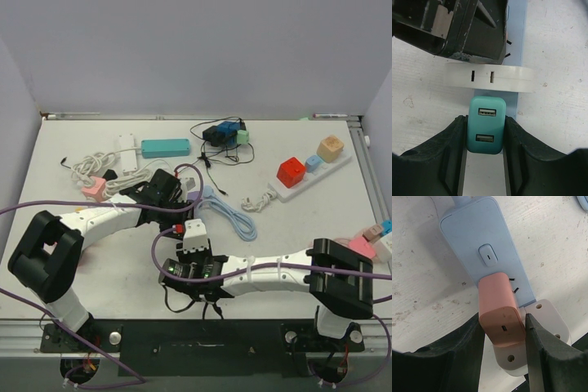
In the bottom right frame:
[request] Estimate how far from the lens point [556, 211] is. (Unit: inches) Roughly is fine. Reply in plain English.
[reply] I'd estimate 7 in.
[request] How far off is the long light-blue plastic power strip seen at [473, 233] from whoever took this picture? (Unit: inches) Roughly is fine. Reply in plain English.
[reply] The long light-blue plastic power strip seen at [473, 233] sits about 5 in away.
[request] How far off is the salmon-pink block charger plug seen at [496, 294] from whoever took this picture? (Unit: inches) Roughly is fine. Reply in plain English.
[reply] Around 5 in.
